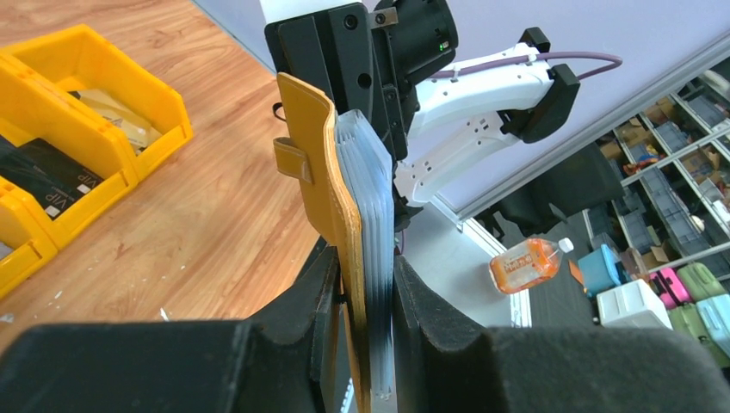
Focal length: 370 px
farther item, point <314, 335> vs point <64, 268>	point <64, 268>
camera depth of point <609, 141>	5567mm
point <572, 166> distance from viewpoint	2486mm
depth at point <331, 267>	120mm
closest to lens, point <392, 301> or point <233, 168>	point <392, 301>
